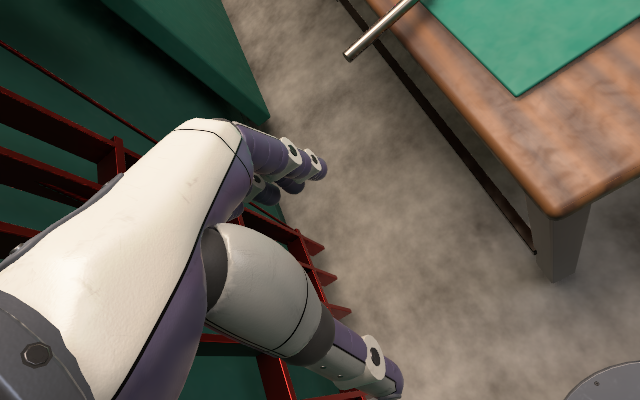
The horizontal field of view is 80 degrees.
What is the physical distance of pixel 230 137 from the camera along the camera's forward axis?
130 millimetres

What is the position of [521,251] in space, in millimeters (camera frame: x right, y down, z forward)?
(611, 156, 1153)

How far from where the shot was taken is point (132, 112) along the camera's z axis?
1136mm

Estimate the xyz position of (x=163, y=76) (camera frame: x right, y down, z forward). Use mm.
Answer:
(-600, -473, 1456)

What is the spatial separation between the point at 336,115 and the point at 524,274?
990mm

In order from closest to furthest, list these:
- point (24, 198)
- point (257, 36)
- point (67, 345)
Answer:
point (67, 345), point (24, 198), point (257, 36)

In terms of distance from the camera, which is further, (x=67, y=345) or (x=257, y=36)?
(x=257, y=36)

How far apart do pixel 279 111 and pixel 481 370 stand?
1.41 metres

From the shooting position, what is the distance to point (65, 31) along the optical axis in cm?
108.6

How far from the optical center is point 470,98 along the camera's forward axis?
615mm

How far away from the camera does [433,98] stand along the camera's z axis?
4.880ft

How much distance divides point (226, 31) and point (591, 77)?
184.1 cm

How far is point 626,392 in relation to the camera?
743 mm

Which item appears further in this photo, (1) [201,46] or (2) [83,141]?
(1) [201,46]

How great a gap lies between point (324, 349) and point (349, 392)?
962 millimetres

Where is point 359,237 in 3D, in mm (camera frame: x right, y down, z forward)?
(150, 142, 1442)

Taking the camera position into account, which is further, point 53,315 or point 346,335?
point 346,335

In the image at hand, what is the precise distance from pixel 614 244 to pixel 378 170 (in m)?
0.77

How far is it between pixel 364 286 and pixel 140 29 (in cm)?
116.3

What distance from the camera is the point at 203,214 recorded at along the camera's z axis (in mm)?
99

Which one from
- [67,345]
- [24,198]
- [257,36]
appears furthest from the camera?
[257,36]

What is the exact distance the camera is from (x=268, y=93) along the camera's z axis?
6.543 feet

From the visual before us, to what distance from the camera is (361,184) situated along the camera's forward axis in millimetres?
1518
